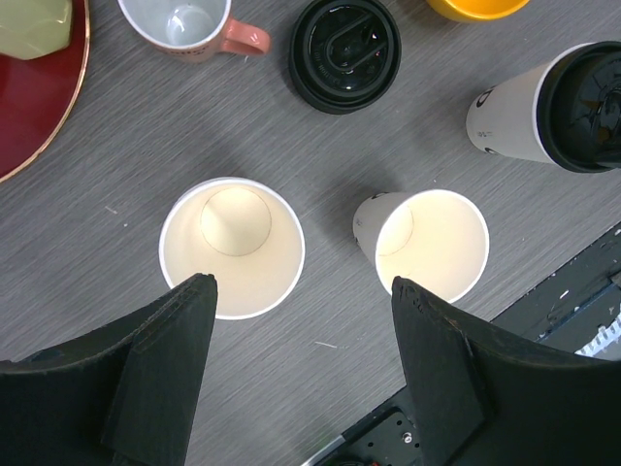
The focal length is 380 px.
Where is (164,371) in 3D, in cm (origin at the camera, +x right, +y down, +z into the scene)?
(-3.7, 3.4, 9.5)

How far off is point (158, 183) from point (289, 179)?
11.7 centimetres

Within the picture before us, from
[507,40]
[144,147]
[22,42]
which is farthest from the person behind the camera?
[507,40]

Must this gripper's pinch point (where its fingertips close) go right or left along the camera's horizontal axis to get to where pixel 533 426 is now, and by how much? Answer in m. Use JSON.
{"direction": "right", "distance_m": 0.038}

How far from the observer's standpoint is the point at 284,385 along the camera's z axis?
0.40 m

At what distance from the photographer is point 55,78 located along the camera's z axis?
0.987 ft

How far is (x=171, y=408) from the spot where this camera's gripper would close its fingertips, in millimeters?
66

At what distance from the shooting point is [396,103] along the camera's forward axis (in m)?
0.36

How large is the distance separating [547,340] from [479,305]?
4.03 inches

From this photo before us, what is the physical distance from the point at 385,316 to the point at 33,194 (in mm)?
348

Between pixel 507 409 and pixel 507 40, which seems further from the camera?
pixel 507 40

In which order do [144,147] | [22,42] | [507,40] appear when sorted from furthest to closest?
[507,40] > [144,147] > [22,42]

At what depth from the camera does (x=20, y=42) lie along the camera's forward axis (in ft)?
0.80

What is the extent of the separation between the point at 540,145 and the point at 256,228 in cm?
23.3

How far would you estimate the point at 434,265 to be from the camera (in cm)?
32.2

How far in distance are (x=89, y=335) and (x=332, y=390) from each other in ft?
1.19

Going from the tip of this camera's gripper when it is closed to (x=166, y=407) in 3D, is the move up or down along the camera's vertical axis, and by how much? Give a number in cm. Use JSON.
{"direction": "down", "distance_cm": 2.6}

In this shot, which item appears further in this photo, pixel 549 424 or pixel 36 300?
pixel 36 300

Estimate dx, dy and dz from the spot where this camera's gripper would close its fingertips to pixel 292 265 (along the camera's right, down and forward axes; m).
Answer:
(-0.009, 0.002, 0.103)

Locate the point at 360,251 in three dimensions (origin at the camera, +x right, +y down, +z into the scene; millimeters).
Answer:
(49, 17, 383)

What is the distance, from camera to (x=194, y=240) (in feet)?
0.98

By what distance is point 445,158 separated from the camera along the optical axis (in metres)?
0.38

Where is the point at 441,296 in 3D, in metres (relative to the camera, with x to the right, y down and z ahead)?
(0.098, 0.046, 0.287)

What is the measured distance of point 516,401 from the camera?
0.06 metres

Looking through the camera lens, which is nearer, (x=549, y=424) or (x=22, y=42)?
(x=549, y=424)

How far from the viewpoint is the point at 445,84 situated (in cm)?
36.3

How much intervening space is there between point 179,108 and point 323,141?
131 mm
